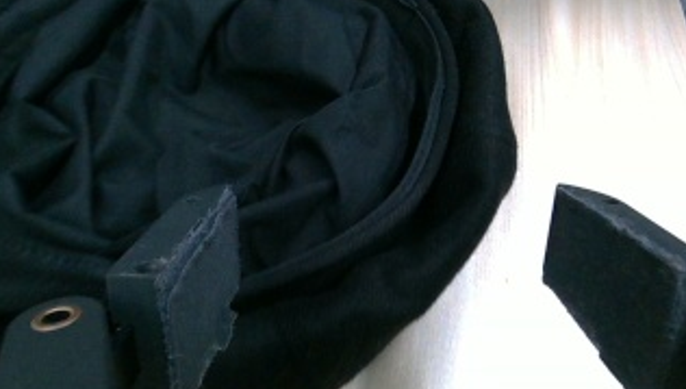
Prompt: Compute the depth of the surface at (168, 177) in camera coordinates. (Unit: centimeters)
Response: about 16.8 centimetres

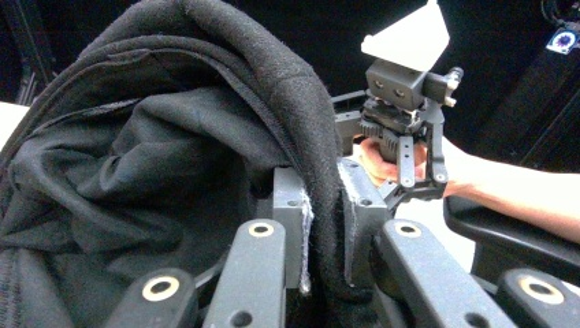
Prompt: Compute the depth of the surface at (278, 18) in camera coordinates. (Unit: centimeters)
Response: about 121.8 centimetres

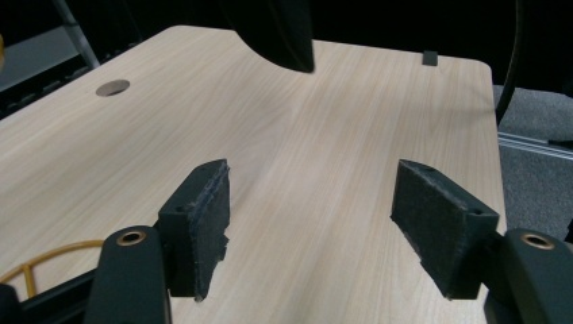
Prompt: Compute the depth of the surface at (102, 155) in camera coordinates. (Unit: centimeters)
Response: about 33.5 centimetres

